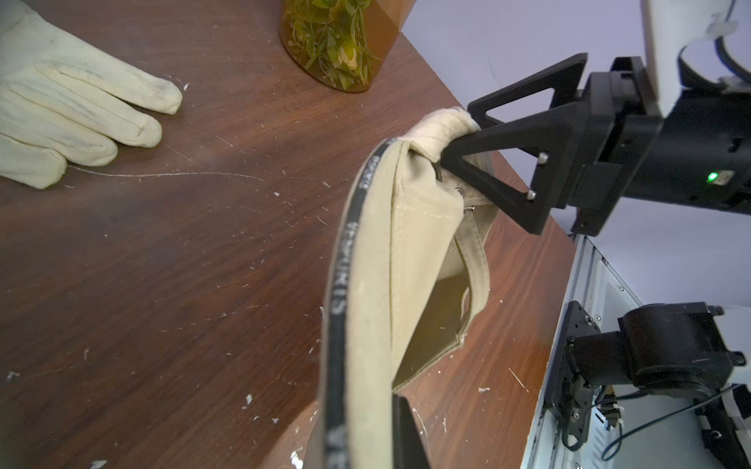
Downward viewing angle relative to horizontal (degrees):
50 degrees
